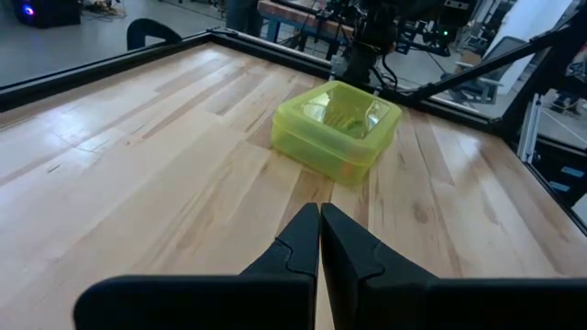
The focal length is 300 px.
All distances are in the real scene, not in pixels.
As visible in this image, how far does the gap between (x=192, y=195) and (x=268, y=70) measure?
1.383 ft

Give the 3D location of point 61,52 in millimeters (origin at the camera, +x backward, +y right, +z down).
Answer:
(-2344, -1868, -917)

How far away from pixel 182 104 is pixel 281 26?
147.5 cm

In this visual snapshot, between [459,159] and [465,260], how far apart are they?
24.8 cm

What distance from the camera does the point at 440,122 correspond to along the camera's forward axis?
63.8 centimetres

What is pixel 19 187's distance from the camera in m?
0.246

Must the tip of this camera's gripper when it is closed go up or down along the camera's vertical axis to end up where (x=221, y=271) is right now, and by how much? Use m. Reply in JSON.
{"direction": "down", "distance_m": 0.062}

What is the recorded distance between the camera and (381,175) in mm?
399

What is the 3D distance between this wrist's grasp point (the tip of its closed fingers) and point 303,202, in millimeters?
209

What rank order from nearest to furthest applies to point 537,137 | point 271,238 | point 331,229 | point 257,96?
point 331,229
point 271,238
point 257,96
point 537,137

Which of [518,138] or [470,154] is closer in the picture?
[470,154]

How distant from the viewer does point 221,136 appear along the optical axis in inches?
15.07

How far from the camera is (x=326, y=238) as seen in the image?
0.088 meters

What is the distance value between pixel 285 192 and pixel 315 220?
23.6 cm

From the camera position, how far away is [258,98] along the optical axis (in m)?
0.501

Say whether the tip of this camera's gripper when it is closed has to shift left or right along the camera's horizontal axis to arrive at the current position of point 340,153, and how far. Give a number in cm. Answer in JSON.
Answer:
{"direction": "right", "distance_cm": 4.3}

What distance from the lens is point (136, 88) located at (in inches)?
16.88

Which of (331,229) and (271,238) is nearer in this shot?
(331,229)

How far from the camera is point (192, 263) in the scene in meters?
0.229

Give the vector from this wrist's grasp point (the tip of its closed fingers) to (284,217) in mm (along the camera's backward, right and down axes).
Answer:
(-184, -21, 30)

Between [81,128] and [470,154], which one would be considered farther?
[470,154]

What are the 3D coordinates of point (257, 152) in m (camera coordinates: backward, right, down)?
(-0.373, -0.048, -0.019)

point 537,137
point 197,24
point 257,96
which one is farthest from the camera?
point 197,24

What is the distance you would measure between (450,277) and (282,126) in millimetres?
246

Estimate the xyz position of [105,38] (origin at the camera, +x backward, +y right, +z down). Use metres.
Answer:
(-2.778, -1.805, -1.226)

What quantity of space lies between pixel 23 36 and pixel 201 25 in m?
1.577

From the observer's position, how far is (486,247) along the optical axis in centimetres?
33.0
